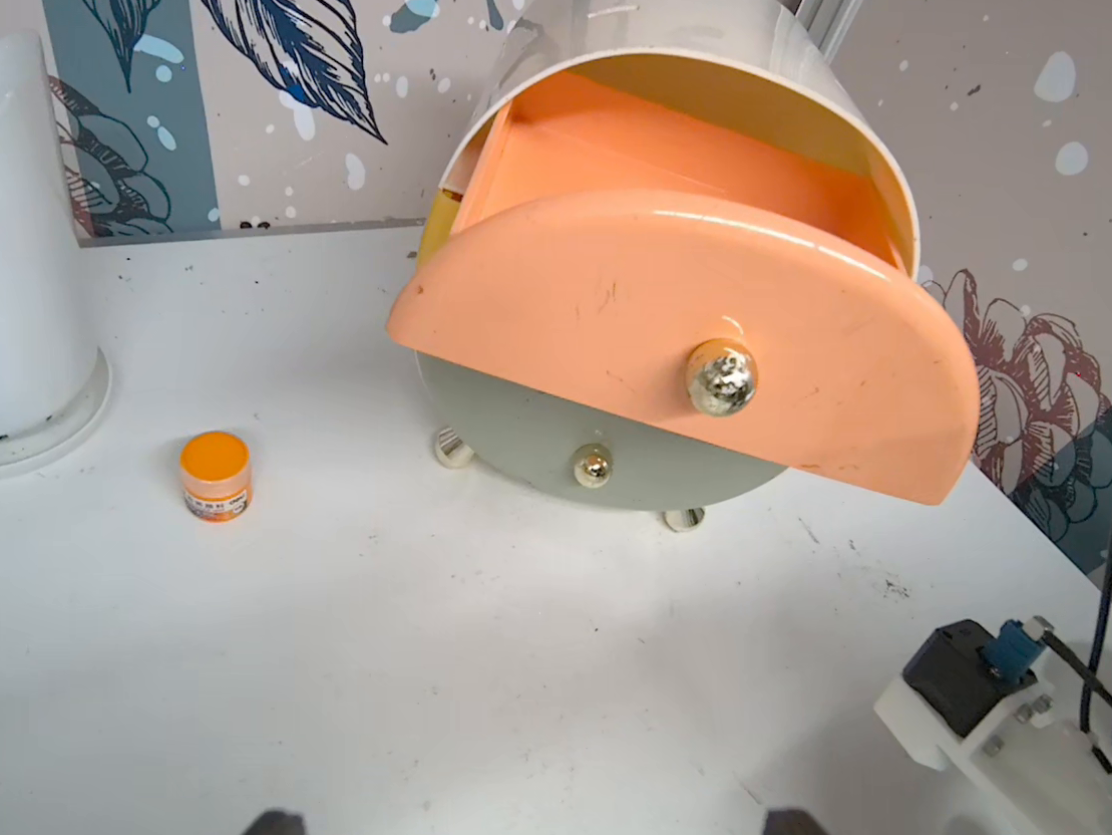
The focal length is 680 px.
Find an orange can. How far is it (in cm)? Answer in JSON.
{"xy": [214, 466], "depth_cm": 34.5}
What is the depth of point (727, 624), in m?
0.412
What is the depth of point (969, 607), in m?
0.476
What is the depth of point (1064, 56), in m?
0.537
